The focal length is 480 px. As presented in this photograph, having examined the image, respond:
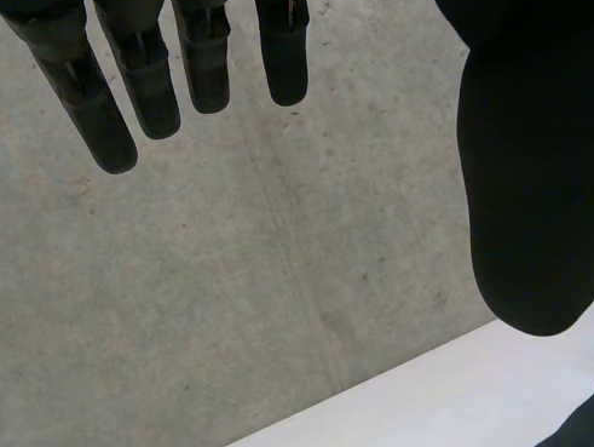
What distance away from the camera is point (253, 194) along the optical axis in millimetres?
705

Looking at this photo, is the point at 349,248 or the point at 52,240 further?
the point at 349,248

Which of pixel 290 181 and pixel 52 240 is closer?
pixel 52 240

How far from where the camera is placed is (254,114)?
2.344 ft

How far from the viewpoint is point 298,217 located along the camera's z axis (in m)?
0.72

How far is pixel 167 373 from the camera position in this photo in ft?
2.14

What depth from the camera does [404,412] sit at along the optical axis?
576 millimetres

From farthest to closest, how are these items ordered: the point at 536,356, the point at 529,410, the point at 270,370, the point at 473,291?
the point at 473,291, the point at 270,370, the point at 536,356, the point at 529,410

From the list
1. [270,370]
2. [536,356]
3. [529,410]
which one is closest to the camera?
[529,410]

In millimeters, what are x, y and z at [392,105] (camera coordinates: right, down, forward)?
(154, -189, 778)

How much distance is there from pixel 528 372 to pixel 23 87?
29.19 inches

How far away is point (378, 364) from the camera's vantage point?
0.74m

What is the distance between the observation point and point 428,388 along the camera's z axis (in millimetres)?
624

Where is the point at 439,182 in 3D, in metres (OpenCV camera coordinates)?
(0.236, -0.067, 0.792)

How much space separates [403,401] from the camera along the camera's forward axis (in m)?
0.61

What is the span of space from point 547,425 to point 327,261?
1.210 ft

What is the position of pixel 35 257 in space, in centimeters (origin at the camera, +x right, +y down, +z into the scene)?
(-34.5, 4.5, 61.8)

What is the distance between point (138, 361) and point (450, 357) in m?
0.45

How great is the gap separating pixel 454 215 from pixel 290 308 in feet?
1.04

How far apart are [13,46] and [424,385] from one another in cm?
71.1

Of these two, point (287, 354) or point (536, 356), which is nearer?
point (536, 356)

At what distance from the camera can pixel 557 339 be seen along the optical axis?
631 mm

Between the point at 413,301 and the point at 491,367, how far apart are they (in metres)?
0.17
